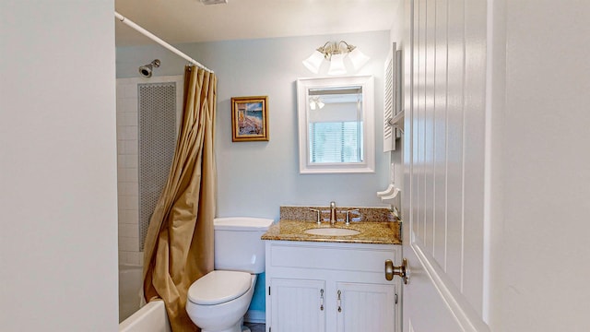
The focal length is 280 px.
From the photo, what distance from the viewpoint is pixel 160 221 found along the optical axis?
1.85 meters

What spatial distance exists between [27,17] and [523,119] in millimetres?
808

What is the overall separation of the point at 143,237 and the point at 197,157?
931 millimetres

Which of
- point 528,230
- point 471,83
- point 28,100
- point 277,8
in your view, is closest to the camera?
point 528,230

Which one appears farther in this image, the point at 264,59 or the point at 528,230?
the point at 264,59

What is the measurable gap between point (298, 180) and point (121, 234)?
1.56m

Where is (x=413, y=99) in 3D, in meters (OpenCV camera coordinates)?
(0.32, -0.18, 0.75)

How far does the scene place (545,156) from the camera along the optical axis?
0.78 feet

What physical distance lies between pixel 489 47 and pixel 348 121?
189cm

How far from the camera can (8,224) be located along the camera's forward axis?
0.50 m

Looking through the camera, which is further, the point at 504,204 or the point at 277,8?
the point at 277,8

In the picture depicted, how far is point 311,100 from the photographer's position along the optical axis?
223cm

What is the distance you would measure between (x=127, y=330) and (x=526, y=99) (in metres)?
1.93

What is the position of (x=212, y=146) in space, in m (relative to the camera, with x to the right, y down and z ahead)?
(-0.64, -0.15, 2.16)

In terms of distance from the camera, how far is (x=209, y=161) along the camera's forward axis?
2057 millimetres

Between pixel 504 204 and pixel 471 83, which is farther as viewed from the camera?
pixel 471 83

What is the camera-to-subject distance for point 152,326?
167 cm

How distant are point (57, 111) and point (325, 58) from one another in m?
1.90

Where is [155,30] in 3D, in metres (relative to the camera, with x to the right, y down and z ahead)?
(-1.08, -1.04, 2.14)

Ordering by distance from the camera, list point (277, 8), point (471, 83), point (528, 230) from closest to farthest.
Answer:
point (528, 230)
point (471, 83)
point (277, 8)

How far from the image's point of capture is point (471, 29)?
0.36 meters

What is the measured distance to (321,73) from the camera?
2.23 metres

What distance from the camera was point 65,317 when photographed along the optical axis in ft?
1.97
